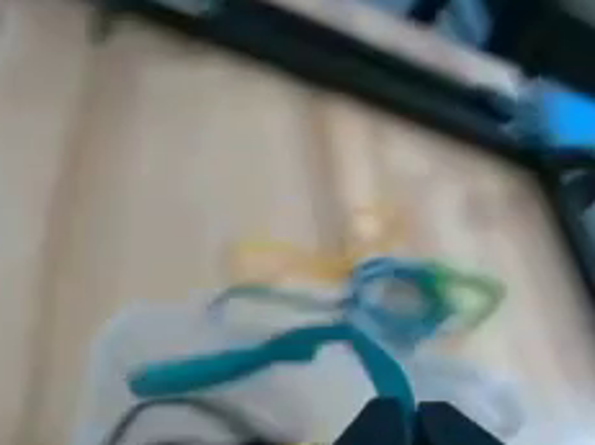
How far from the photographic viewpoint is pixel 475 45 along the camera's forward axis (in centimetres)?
124.2

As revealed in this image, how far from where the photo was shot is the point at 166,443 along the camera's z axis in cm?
31.1

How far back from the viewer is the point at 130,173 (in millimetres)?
457

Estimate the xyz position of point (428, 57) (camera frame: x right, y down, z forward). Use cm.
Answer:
(11.7, -14.3, 74.9)

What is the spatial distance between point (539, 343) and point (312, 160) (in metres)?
0.185

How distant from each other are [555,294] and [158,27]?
0.324m

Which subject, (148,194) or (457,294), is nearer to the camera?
(148,194)

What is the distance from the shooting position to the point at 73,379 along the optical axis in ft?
1.122

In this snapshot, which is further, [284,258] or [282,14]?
[282,14]

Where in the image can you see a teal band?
(279,348)

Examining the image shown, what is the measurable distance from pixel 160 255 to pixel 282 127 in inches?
6.76

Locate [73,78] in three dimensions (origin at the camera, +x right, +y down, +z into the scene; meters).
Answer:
(-0.128, -0.081, 0.499)

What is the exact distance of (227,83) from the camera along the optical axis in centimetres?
57.3

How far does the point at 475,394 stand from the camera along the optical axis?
445 millimetres

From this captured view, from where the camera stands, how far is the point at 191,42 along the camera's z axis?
593mm

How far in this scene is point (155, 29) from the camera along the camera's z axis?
58.3cm

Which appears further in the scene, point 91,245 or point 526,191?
point 526,191

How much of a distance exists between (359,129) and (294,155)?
7.9 cm
